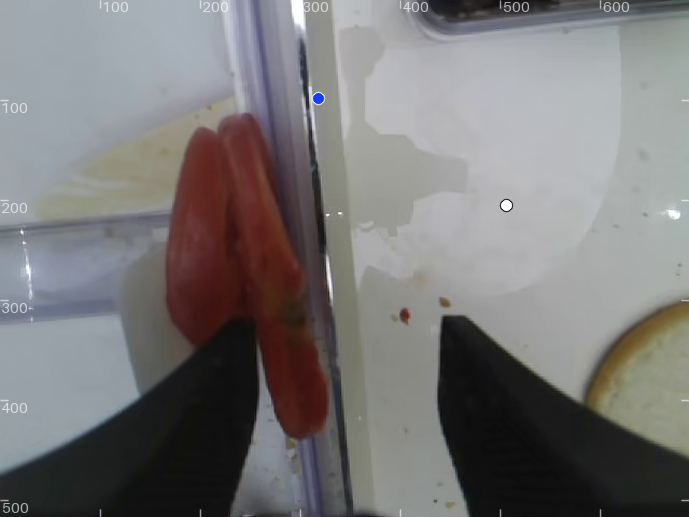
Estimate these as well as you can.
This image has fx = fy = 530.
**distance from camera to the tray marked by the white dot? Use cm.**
18.1

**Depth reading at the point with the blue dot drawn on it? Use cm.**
16.9

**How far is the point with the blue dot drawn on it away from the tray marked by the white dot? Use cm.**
7.3

